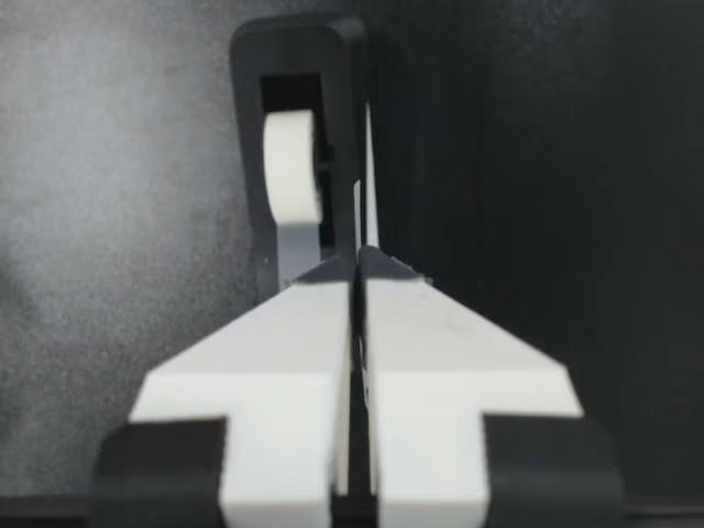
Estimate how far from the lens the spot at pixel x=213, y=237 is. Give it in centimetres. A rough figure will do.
37 cm.
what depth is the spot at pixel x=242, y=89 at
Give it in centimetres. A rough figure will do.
31 cm.
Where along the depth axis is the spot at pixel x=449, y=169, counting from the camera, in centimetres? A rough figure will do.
35 cm.
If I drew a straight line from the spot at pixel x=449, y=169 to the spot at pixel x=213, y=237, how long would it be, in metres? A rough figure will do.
0.13 m.
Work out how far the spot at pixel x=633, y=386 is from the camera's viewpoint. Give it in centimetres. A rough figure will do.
36 cm.
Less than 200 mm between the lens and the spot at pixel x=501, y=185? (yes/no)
No.
